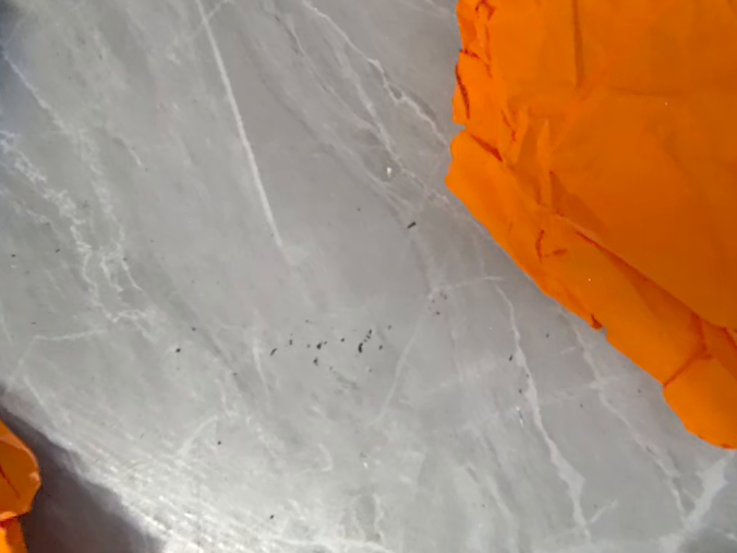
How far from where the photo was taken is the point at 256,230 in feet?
0.61

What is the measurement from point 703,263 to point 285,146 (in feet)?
0.33

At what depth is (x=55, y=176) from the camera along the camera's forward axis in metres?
0.20

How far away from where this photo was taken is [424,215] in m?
0.17

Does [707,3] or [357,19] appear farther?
[357,19]

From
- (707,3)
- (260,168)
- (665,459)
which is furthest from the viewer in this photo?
(260,168)

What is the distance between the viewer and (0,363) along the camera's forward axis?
20.4 cm

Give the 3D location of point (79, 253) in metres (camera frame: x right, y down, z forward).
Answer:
(-0.068, -0.006, 0.197)

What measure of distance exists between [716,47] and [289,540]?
0.469 ft

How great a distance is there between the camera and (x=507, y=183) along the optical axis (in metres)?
0.15

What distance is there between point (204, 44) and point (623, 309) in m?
0.12

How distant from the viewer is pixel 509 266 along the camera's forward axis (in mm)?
169

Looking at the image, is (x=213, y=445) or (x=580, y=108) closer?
(x=580, y=108)

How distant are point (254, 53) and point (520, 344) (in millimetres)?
91

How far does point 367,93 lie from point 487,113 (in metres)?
0.04

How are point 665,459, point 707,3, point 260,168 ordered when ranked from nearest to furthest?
1. point 707,3
2. point 665,459
3. point 260,168

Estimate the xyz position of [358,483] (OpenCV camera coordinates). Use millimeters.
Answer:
(-1, 45, 182)

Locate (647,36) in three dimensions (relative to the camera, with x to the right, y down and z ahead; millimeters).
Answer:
(55, -44, 134)

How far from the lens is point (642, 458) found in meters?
0.16

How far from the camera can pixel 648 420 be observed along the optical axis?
0.16 metres

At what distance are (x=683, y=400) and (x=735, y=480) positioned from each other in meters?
0.03

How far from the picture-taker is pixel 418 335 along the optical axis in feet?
0.58

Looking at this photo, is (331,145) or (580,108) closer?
(580,108)
